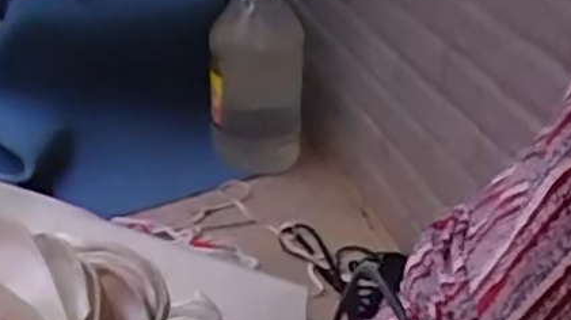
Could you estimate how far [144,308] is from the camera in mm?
735

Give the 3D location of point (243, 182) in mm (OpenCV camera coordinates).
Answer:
(-73, 39, 1477)

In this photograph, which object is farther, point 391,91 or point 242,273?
point 391,91

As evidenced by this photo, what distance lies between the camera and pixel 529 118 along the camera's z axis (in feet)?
3.45

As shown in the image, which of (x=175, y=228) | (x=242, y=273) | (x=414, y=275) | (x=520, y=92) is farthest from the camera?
(x=175, y=228)

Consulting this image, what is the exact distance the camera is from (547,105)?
1.05 meters

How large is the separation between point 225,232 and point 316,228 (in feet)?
0.49

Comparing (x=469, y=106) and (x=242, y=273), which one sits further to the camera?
(x=242, y=273)

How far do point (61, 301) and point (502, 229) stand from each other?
0.43 meters

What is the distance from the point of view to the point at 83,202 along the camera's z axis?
143.3 cm

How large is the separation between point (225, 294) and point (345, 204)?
0.38 metres

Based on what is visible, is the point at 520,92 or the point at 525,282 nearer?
the point at 525,282

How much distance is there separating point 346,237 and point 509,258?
104.6cm

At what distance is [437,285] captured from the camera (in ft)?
1.22

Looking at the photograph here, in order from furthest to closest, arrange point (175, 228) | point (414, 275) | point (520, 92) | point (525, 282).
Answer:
1. point (175, 228)
2. point (520, 92)
3. point (414, 275)
4. point (525, 282)

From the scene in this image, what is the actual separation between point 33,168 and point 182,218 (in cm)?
26.1

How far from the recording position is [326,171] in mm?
1588

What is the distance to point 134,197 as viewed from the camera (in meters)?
1.47

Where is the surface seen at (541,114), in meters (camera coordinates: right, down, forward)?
(0.317, -0.056, 1.054)

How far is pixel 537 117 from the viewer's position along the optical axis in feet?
3.46

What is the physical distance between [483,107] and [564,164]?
76.1cm

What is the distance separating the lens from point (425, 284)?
0.37 meters

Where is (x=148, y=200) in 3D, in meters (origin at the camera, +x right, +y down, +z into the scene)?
(-0.239, 0.070, 1.484)
